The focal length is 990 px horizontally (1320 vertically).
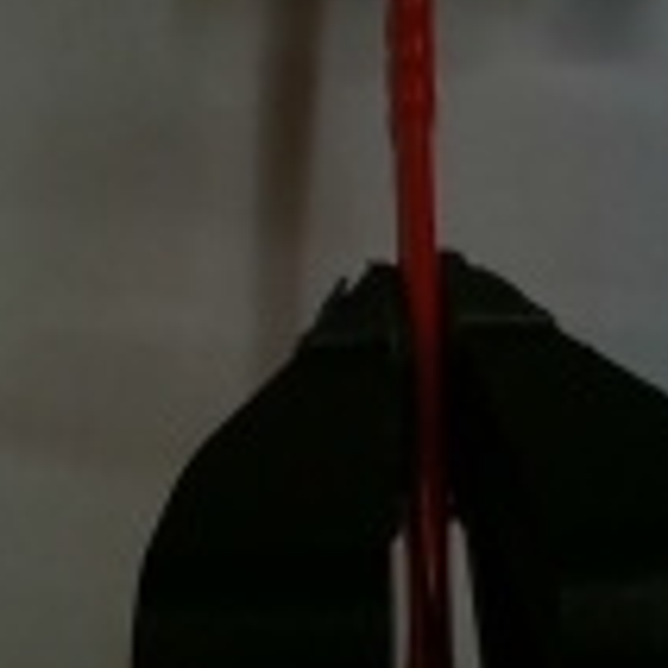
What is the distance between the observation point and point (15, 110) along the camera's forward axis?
0.231 meters

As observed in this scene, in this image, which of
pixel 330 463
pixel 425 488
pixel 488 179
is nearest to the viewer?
pixel 330 463

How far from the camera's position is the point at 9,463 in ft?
0.753

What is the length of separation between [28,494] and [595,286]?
13.1 centimetres

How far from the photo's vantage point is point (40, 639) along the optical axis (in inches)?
8.96

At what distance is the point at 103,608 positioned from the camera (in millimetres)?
226

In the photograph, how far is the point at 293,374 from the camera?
10.2cm

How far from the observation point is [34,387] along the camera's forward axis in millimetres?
229

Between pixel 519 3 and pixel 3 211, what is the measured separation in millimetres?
125

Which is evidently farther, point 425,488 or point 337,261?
point 337,261

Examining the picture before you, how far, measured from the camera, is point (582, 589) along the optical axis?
0.073m

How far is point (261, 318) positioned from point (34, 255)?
0.055 meters

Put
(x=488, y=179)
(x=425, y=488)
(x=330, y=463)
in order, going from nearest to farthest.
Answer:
(x=330, y=463)
(x=425, y=488)
(x=488, y=179)

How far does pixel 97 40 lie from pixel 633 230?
0.127m

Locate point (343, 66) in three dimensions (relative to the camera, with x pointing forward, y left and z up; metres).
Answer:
(0.222, -0.002, 0.046)

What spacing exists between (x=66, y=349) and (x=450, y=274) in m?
0.131

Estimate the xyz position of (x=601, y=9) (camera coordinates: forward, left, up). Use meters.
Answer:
(0.215, -0.060, 0.054)

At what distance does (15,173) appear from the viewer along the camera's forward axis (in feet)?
0.758

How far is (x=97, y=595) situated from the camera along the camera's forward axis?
8.91 inches

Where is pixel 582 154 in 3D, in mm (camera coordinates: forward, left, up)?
(215, -55, 30)

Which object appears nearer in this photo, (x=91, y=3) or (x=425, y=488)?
(x=425, y=488)

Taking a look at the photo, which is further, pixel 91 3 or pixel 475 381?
pixel 91 3

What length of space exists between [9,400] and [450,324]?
14.7cm
